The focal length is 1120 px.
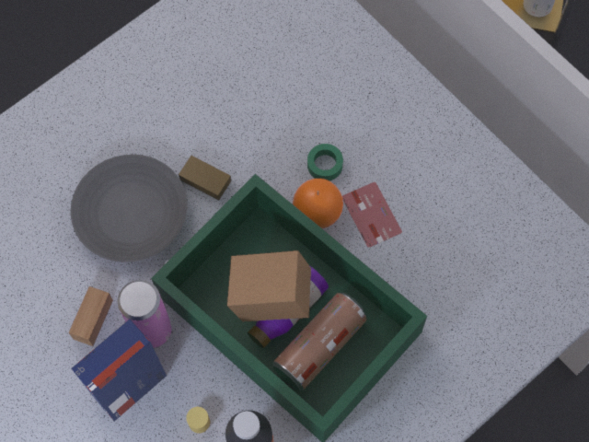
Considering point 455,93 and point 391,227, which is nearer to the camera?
point 391,227

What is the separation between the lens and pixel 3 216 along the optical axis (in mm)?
1578

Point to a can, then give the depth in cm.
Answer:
(319, 341), 144.7 cm

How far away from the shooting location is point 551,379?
2.220 m

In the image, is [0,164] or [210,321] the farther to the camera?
[0,164]

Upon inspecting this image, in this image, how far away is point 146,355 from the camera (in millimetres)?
1365

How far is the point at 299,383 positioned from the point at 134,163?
0.400 meters

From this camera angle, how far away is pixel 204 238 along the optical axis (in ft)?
4.872

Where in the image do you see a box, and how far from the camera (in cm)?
(270, 286), 141.9 cm

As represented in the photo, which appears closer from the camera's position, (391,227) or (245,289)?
(245,289)

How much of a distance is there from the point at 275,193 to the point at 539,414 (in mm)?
950

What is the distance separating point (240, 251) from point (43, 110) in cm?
36.6

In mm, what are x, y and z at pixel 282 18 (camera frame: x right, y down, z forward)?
(-19, -304, 1693)

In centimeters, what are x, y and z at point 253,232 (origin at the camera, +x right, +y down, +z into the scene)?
(-5.7, 1.6, 156.1)

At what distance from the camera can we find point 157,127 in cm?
162.7

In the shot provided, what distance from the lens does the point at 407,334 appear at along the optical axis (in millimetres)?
1429

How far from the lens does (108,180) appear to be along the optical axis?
62.44 inches

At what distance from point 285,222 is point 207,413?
28.1cm

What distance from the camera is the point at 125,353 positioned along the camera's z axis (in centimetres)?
133.1
